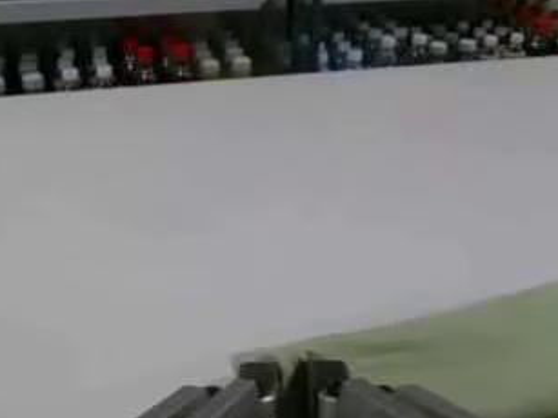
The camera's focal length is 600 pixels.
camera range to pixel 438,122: 50.3 cm.
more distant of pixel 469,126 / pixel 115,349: Pixel 469,126.
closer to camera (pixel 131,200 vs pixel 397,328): Pixel 397,328.
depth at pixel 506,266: 35.1 cm.
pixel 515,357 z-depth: 28.0 cm.
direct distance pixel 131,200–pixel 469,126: 28.7 cm.
